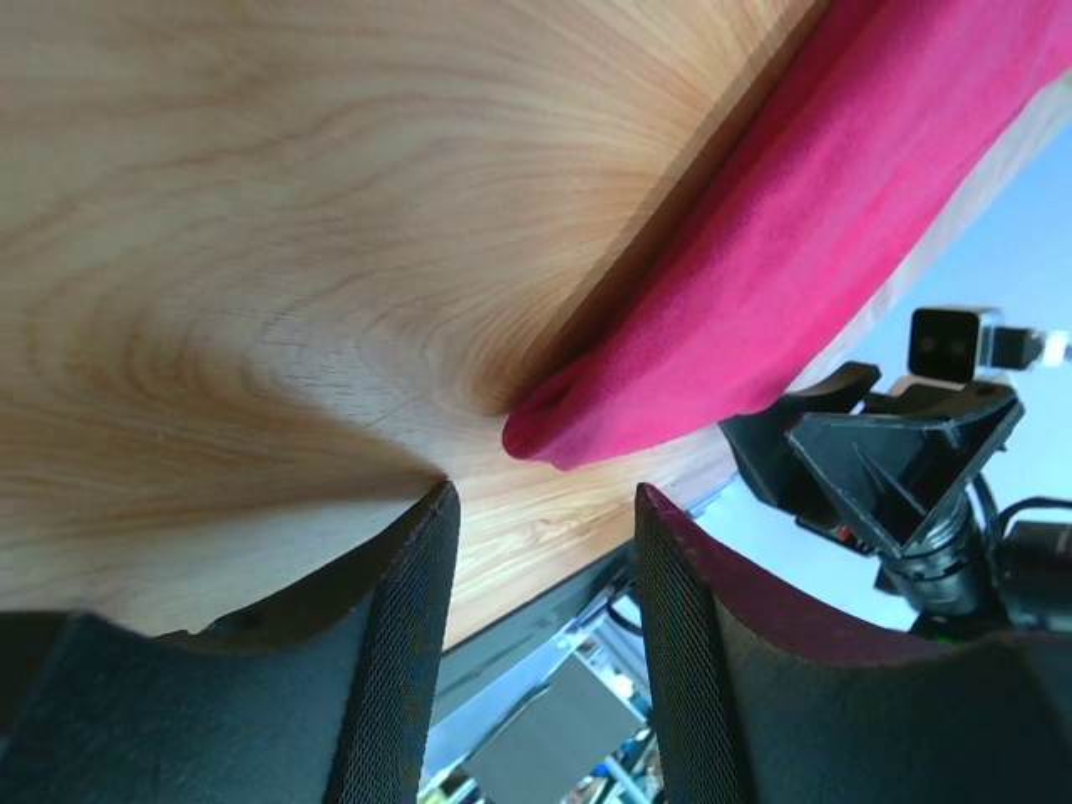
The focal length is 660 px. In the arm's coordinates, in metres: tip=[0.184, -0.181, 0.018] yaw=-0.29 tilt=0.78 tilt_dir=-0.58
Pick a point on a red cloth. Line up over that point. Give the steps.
Red cloth: pixel (901, 91)
Where the gripper would land: (493, 447)
Offset right in the image: about 0.081 m
Offset up in the image: about 0.067 m
Image right, in the arm's axes = (cos(yaw), sin(yaw)) = (cos(-0.29), sin(-0.29)) = (0.958, -0.286)
Image up, in the arm's axes = (-sin(yaw), cos(yaw)) = (0.286, 0.958)
Move = offset right * image right + offset up * image up = 0.081 * (0.958, -0.286) + 0.067 * (0.286, 0.958) = (0.097, 0.041) m
Goal = tip + move = (0.184, -0.181) + (0.097, 0.041) = (0.281, -0.140) m
Length of the move = sqrt(0.097^2 + 0.041^2) = 0.105 m
Lined up already (within 0.02 m)? 0.105 >= 0.02, so no
